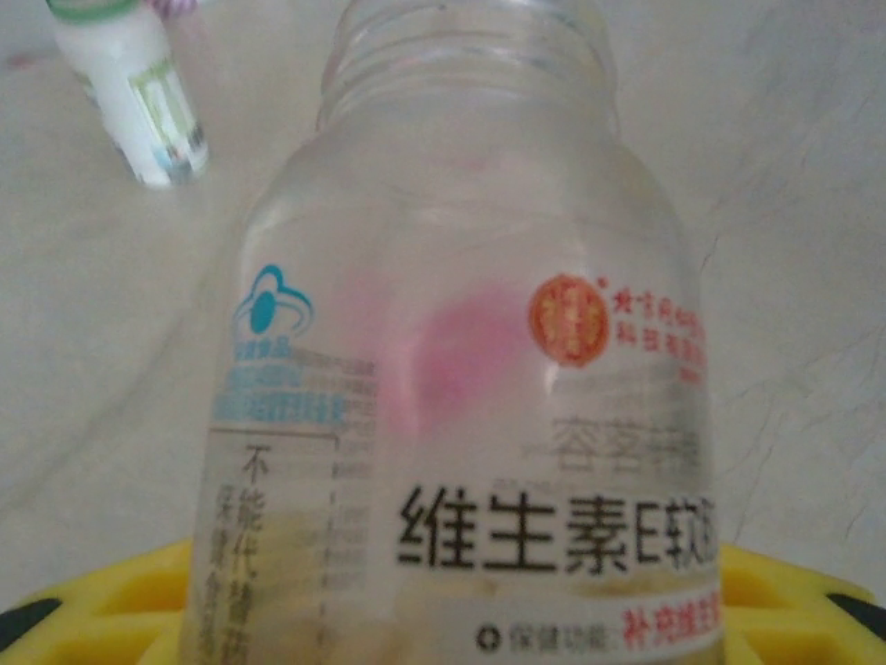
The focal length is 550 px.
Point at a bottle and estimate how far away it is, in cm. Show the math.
Position in the image: (112, 40)
Endpoints: (91, 100), (175, 69)
Span in the image = √((175 - 91)² + (100 - 69)²) = 90 px
True span ≈ 4.5 cm
Depth = focal length × true span / span in the image = 550 × 4.5 / 90 = 27.5 cm
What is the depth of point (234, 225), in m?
0.298
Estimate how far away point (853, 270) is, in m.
0.274
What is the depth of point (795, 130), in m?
0.349
